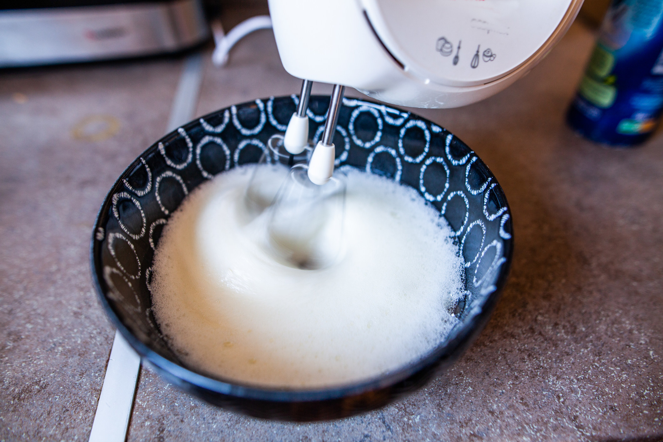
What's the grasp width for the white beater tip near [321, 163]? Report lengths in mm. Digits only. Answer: 11
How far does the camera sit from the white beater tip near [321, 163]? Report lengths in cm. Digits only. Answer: 21.1
